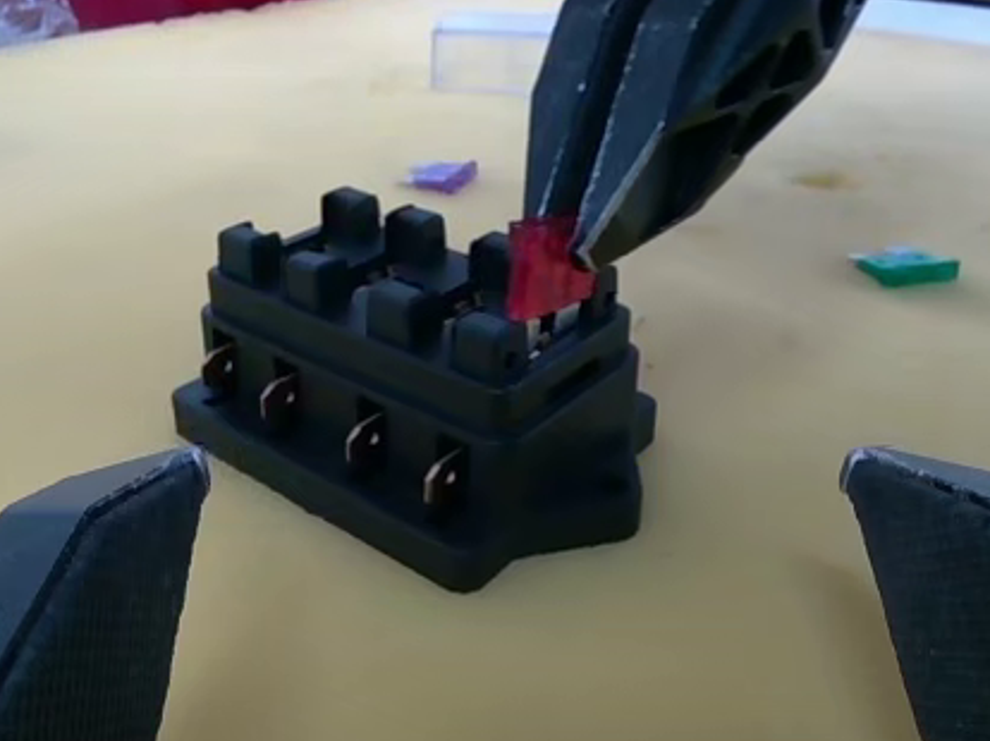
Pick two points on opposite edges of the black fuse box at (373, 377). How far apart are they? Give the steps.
Actual size ≈ 7.4 cm
Edges: (205, 321), (636, 465)
Size in pixels = √((636 − 205)² + (465 − 321)²) = 454 px
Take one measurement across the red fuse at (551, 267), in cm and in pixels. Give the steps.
Actual size ≈ 1.2 cm
Edges: (551, 218), (551, 311)
Size in pixels = 311 − 218 = 93 px
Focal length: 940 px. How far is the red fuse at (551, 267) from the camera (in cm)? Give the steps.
Depth = focal length × actual size ÷ size in pixels = 940 × 1.2 ÷ 93 = 12.1 cm
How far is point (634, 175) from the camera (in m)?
0.116
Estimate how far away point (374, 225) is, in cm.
16.0
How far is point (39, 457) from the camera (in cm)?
15.8
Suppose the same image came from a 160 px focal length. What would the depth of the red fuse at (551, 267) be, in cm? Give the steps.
Depth = focal length × actual size ÷ size in pixels = 160 × 1.2 ÷ 93 = 2.1 cm
